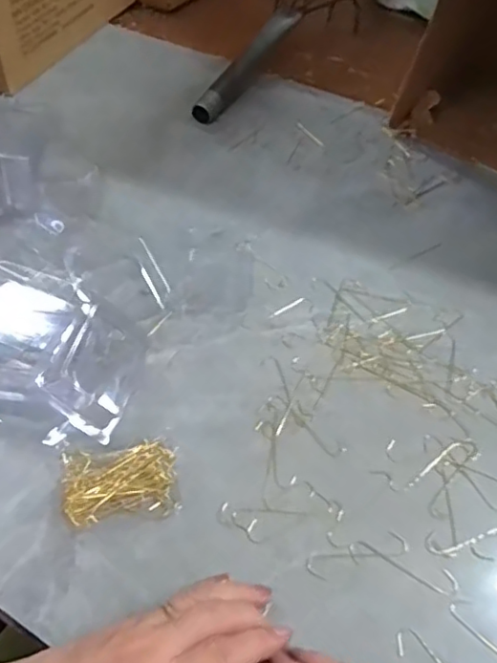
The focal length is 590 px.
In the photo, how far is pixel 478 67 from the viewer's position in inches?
30.04

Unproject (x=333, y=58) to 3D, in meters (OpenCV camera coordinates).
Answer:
(0.107, -0.354, 0.771)

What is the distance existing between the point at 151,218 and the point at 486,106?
0.424 m

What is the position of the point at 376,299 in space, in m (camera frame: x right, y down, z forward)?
(0.105, -0.027, 0.505)

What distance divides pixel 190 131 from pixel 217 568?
1.478ft

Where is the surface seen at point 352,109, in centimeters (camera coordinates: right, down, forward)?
(11.7, -25.6, 68.8)

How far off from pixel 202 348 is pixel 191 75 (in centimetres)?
36.1

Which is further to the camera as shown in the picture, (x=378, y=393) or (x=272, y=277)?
(x=272, y=277)

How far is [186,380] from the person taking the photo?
0.439 meters

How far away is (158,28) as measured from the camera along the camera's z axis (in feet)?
2.632

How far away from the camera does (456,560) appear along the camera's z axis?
0.377 metres

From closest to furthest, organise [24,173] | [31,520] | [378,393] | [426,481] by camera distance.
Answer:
[31,520] < [426,481] < [378,393] < [24,173]

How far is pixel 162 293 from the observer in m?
0.487

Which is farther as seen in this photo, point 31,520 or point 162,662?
point 31,520

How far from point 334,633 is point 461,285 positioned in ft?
0.994

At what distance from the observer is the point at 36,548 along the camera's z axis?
1.176 feet

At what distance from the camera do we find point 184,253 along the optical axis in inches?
20.31

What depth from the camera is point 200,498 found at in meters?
0.385

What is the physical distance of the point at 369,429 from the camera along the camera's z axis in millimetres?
427

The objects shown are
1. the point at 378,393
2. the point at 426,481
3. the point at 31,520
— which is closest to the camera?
the point at 31,520

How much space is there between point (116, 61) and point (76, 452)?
491 millimetres

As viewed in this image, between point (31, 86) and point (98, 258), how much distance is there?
29.8 centimetres

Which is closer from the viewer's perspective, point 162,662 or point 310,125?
point 162,662
